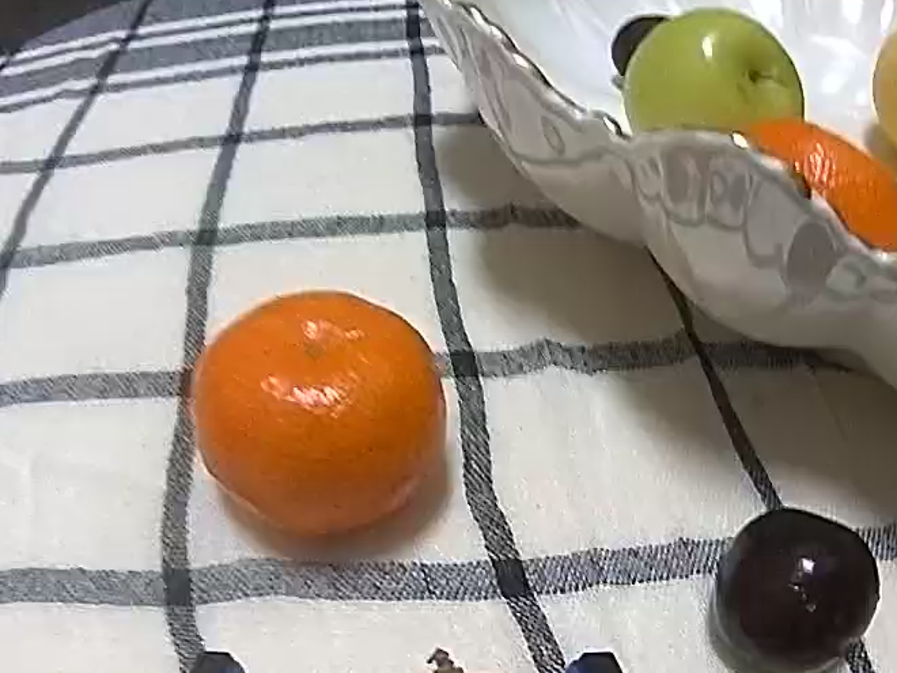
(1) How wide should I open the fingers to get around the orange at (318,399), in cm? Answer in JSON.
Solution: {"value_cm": 4.4}
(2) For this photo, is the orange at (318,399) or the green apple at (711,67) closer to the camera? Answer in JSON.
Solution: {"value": "orange"}
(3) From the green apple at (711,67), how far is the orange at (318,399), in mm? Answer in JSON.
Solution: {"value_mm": 133}
